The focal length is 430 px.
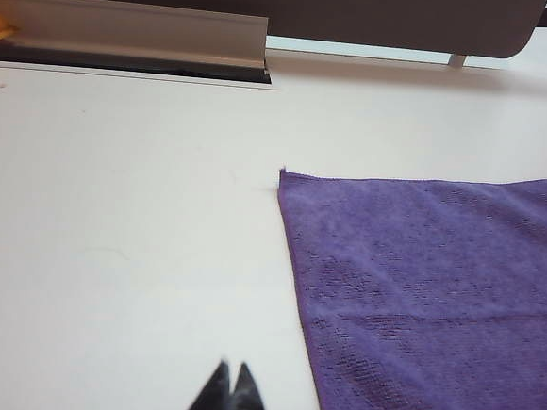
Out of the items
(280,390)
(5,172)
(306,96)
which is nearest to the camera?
(280,390)

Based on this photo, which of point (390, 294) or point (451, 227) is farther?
point (451, 227)

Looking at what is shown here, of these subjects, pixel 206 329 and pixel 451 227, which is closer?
pixel 206 329

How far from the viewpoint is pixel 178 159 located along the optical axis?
37.2cm

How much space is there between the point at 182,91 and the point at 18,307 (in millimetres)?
313

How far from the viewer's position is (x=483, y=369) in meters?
0.235

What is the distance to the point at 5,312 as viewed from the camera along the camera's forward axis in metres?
0.230

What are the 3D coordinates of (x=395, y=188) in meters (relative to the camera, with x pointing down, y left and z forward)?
(-0.015, -0.107, 0.374)

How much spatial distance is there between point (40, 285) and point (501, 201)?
35.9 centimetres

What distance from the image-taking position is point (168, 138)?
40.0 cm

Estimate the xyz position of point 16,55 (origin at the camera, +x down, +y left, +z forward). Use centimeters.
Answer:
(-17.7, 30.4, 51.0)

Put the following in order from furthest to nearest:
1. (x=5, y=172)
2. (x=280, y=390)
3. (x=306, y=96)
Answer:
(x=306, y=96) → (x=5, y=172) → (x=280, y=390)

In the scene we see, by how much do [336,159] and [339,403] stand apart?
0.796 ft

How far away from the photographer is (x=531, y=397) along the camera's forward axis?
22.6 cm

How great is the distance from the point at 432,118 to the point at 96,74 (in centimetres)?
39.2

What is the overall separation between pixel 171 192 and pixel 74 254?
8.8 centimetres

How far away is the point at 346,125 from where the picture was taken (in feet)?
1.528

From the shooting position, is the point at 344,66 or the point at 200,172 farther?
the point at 344,66

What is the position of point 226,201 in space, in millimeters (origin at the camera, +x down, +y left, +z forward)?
(-3, 36, 333)

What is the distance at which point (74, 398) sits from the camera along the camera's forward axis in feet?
0.651

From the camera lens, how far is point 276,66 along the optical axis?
0.589 metres

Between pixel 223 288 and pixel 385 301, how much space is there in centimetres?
9.8

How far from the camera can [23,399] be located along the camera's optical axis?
195mm
